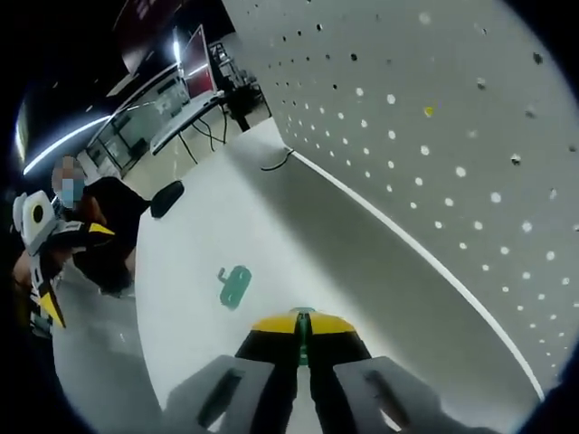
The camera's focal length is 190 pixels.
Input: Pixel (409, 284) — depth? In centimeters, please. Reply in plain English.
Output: The camera's distance to pixel (409, 284) comes out to 14.4 cm.
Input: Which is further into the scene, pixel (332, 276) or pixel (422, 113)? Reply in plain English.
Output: Checking pixel (332, 276) against pixel (422, 113), the farther from the camera turns out to be pixel (332, 276).
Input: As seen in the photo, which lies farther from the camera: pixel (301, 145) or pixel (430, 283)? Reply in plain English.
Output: Of pixel (301, 145) and pixel (430, 283), the more remote from the camera is pixel (301, 145).
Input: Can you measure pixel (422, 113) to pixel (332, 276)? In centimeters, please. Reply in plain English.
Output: As the crow flies, pixel (422, 113) to pixel (332, 276) is 14.9 cm.
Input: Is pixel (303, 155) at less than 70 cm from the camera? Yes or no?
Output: yes
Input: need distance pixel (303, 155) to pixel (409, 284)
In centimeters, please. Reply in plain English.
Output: distance from pixel (303, 155) to pixel (409, 284) is roughly 21.8 cm
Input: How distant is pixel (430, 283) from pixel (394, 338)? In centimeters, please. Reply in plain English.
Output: The straight-line distance between pixel (394, 338) and pixel (430, 283) is 5.8 cm.
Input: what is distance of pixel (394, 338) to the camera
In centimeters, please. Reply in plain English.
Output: Seen from the camera, pixel (394, 338) lies at a depth of 12.1 cm.
